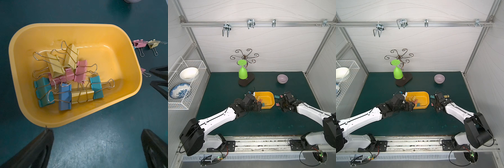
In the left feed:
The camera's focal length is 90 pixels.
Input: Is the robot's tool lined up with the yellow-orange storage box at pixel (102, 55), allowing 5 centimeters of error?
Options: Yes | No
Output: Yes
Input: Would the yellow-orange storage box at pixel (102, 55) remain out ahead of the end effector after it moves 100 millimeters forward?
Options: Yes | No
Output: Yes
